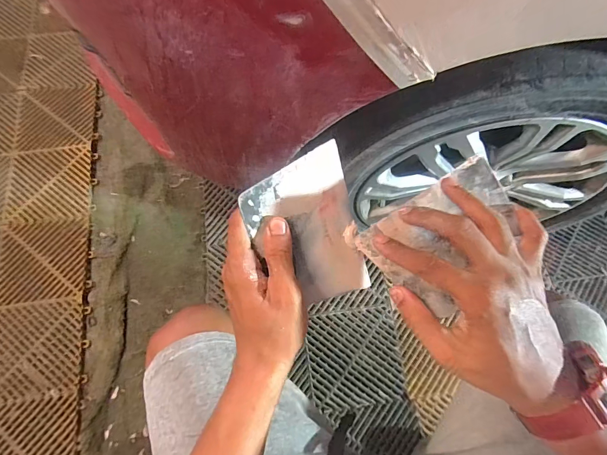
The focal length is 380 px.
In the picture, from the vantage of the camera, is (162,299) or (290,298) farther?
(162,299)

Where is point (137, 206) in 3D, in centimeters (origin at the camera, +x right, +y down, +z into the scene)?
(-40.9, -5.1, 93.3)

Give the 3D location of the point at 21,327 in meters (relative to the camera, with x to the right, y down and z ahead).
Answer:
(-0.615, 0.218, 0.824)

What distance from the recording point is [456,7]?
299 millimetres

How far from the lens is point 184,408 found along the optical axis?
17.51 inches

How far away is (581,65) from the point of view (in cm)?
39.9

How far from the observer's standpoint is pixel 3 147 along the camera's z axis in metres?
1.014

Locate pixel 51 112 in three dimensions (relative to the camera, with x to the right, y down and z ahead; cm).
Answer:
(-67.9, -30.9, 102.0)

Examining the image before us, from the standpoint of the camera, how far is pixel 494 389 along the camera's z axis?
28.2 centimetres

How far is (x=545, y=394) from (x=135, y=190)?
93.0 centimetres

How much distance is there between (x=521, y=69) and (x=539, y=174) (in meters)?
0.270

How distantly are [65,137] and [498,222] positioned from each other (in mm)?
1074

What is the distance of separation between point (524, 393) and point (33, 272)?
98.3 cm

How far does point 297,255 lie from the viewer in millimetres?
341

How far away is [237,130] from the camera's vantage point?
0.485 m

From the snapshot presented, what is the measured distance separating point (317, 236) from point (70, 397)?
0.742 meters

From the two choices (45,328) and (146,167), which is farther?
(146,167)

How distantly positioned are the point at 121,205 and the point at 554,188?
92.7 cm

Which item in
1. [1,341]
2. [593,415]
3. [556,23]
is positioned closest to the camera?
[593,415]

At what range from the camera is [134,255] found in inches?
35.34

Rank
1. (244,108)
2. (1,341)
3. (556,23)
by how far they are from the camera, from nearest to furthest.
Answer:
(556,23) → (244,108) → (1,341)

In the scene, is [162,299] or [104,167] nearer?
[162,299]

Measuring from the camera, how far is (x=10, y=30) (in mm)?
1110
